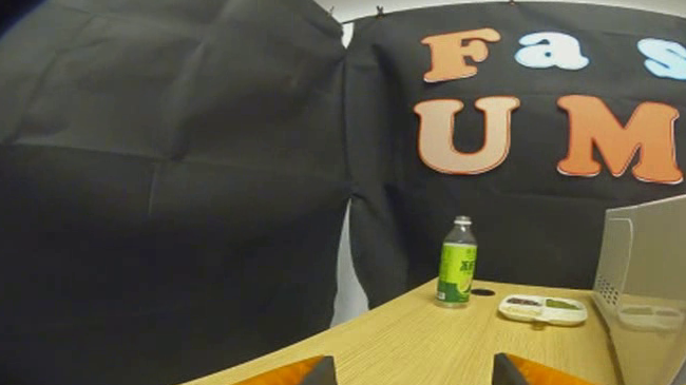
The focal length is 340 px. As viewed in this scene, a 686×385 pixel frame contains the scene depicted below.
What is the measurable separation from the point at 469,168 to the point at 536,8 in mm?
779

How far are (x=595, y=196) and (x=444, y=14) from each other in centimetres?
101.0

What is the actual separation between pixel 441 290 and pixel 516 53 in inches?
36.60

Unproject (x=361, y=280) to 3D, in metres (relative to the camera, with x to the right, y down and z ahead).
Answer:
(0.061, 0.356, 1.175)

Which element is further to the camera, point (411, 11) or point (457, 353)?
point (411, 11)

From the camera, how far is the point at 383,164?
47.39 inches

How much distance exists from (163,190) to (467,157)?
84.3cm

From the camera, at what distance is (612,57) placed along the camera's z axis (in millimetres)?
746

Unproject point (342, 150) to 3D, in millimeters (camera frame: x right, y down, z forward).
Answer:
(-5, -177, 1237)

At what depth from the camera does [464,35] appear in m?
1.095

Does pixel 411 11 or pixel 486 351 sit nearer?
pixel 486 351

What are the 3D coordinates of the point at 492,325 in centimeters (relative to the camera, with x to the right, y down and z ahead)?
(23.3, 24.0, 46.1)

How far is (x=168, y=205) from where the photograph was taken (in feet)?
2.276

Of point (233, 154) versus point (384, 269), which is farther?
point (384, 269)

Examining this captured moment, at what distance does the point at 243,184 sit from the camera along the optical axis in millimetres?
862

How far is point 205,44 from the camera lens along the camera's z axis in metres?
0.807

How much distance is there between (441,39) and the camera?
3.778 feet

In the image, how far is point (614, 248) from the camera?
0.434 m

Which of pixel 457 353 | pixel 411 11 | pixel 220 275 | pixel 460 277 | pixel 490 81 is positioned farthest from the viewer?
pixel 411 11

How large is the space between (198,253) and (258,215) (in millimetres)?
205

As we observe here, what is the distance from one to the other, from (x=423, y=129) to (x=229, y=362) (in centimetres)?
100.0

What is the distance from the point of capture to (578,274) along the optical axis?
782mm

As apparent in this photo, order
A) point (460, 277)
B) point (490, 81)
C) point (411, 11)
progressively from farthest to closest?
point (411, 11)
point (490, 81)
point (460, 277)
